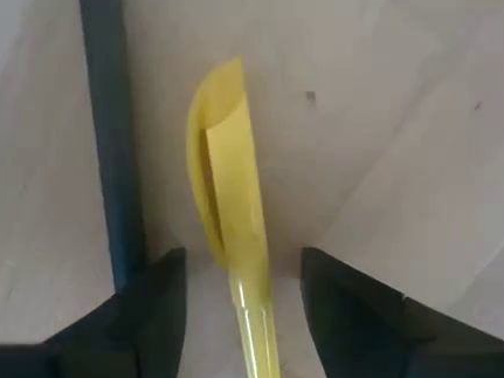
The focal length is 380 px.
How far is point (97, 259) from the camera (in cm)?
10.2
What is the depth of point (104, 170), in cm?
9.6
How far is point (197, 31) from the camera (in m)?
0.084
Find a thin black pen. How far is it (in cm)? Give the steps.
Location: (111, 138)
Opposite edges: (96, 145), (135, 141)
Apparent size = √((135 - 96)² + (145 - 141)²) = 39 px
Actual size ≈ 1.0 cm
Depth = focal length × actual size / apparent size = 380 × 1.0 / 39 = 9.7 cm
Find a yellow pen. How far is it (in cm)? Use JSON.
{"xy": [233, 208], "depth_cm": 9.4}
